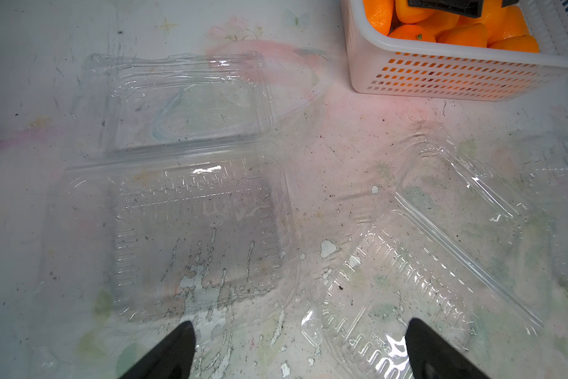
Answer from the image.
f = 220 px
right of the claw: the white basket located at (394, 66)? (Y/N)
Y
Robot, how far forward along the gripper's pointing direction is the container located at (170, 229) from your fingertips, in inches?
5.5 in
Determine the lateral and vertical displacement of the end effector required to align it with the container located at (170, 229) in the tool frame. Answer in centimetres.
Left by 14.6 cm, down by 5.0 cm
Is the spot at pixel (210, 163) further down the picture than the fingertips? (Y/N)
N
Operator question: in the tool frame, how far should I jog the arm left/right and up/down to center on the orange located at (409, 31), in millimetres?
Right by 138 mm, up by 142 mm
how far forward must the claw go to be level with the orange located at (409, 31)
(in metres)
0.273 m
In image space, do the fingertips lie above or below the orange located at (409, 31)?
Below
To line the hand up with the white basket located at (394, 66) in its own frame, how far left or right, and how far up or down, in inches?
Right by 4.4 in, up by 4.1 in
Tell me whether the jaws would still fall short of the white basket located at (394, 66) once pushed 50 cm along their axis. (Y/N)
N
